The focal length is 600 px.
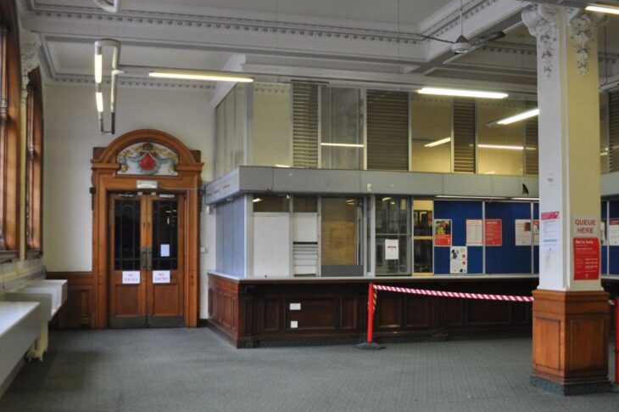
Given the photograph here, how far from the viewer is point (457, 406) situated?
524cm

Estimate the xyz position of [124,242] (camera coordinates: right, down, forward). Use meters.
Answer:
(-3.15, 0.62, 10.06)

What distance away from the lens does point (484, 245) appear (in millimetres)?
9360

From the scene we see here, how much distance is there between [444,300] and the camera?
8.98 m

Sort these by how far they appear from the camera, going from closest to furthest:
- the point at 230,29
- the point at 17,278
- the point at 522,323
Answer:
the point at 17,278 → the point at 230,29 → the point at 522,323

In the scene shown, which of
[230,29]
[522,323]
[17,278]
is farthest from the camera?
[522,323]

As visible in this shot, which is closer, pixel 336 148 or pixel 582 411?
pixel 582 411

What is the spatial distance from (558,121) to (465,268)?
12.2 feet

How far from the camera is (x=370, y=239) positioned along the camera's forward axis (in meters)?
8.78

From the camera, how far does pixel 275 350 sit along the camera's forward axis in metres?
7.96

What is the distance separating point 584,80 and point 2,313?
549cm

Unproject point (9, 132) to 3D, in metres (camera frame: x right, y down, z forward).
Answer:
(-3.33, -0.81, 6.53)

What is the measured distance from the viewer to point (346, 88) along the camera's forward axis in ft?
29.6

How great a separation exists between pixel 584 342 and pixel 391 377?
188cm

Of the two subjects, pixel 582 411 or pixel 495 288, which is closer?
pixel 582 411

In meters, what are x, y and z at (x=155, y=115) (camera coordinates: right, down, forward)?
(-2.65, -1.54, 10.28)

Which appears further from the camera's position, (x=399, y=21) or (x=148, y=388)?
(x=399, y=21)

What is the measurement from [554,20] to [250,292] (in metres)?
4.80

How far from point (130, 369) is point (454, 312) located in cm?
485

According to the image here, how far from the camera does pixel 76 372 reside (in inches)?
249

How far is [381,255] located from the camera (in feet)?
29.0

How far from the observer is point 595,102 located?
6.06 metres

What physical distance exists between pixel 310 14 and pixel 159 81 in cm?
341
